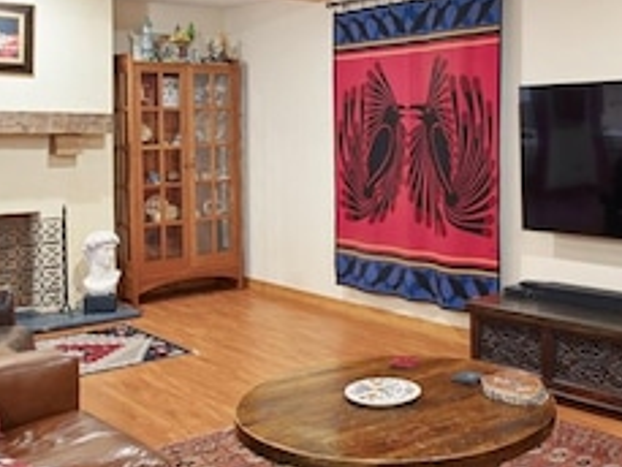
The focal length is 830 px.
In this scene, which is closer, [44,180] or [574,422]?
[574,422]

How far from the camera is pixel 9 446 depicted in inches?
110

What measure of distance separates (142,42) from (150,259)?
170 cm

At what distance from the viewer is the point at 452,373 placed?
3.18 metres

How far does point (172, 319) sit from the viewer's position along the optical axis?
6.28 metres

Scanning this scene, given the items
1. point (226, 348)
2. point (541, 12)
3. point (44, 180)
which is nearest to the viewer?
point (541, 12)

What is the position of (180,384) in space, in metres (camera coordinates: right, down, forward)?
(-0.64, 0.76, 4.69)

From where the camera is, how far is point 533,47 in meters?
4.56

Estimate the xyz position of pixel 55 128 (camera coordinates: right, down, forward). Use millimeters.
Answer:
(-1796, -791, 6316)

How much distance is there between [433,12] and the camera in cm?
507

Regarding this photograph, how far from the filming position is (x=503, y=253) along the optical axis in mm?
4874

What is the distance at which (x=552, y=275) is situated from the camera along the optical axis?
4602 millimetres

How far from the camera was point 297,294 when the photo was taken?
6.63 metres

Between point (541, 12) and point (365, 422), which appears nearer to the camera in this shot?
point (365, 422)

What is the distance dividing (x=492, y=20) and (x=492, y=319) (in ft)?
5.73

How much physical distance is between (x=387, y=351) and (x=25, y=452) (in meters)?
2.73

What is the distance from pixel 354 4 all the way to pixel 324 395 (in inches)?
137

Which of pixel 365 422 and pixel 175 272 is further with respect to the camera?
pixel 175 272

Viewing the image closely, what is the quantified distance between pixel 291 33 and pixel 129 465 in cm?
446

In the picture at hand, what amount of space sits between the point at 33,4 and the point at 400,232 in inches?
122

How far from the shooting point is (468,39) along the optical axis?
15.9ft

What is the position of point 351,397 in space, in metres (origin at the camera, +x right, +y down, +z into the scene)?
(0.16, 0.54, 2.94)

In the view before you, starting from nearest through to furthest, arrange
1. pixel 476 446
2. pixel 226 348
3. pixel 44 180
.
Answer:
pixel 476 446 → pixel 226 348 → pixel 44 180
